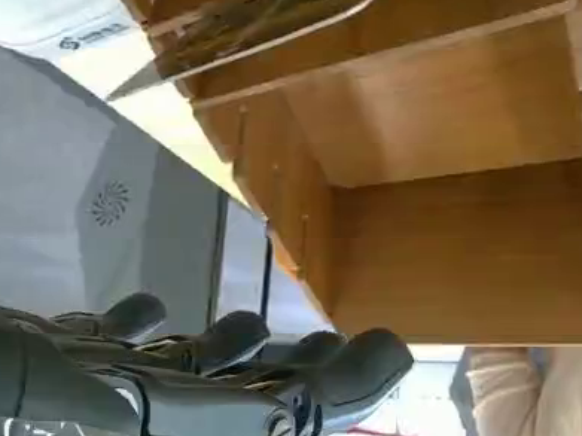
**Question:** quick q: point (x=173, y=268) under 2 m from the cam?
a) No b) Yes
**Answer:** b

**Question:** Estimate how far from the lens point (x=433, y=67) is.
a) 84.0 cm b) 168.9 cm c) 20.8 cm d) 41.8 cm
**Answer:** c

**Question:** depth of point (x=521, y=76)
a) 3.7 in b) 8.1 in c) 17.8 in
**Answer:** b

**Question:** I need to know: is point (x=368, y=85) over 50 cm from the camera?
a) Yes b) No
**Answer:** b

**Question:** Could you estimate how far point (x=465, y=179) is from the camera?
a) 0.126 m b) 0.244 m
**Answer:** b

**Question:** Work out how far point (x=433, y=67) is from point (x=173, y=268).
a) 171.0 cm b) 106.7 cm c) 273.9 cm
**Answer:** b

